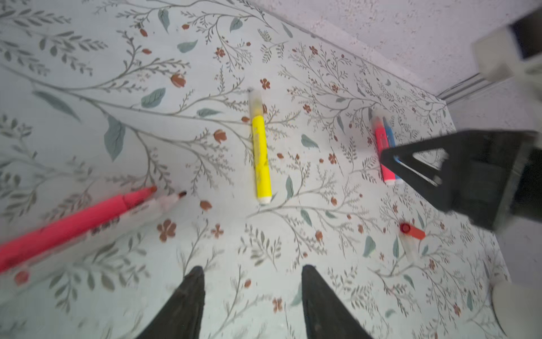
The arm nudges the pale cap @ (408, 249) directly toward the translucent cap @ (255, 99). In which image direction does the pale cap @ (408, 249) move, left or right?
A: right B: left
B
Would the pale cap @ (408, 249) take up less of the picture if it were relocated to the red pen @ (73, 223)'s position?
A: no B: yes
A
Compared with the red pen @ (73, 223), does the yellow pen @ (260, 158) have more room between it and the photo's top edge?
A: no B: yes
A
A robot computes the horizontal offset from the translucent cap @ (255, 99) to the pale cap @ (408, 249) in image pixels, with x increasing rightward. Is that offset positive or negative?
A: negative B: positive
B
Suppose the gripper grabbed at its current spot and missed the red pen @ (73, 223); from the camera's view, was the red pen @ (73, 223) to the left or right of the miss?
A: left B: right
A
